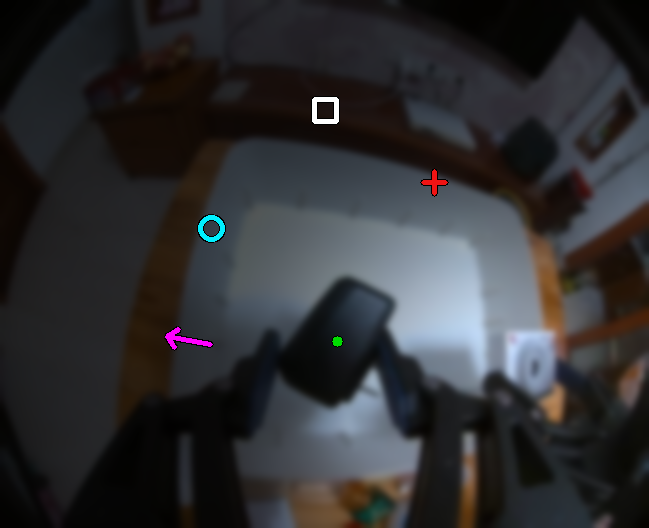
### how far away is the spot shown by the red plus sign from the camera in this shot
20.8 centimetres

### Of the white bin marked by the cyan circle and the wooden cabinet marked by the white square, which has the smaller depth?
the white bin

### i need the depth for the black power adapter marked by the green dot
10.5 centimetres

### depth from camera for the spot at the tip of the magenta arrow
19.3 centimetres

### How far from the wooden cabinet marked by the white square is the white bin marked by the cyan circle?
81.2 centimetres

